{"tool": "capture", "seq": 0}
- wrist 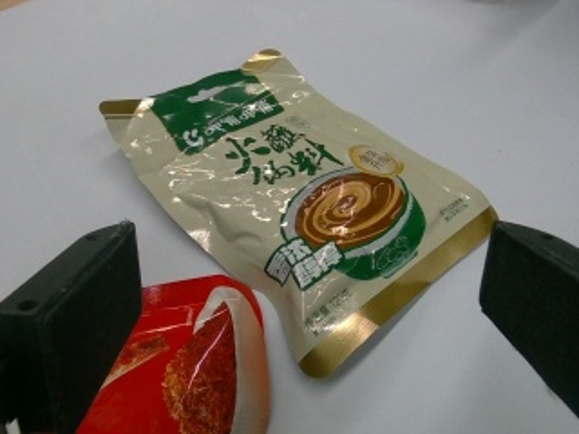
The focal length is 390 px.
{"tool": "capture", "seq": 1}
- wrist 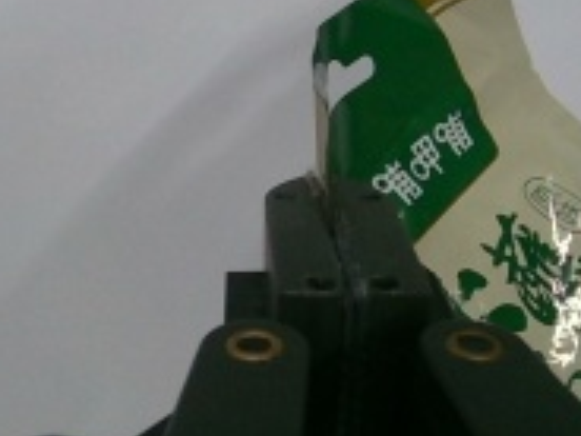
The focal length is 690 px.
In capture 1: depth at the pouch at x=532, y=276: 156 mm
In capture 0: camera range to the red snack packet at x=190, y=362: 135 mm
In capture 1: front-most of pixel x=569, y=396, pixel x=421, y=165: Pixel x=569, y=396
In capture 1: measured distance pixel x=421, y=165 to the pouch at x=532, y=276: 35 mm
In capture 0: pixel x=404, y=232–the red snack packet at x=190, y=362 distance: 105 mm
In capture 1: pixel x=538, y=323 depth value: 148 mm
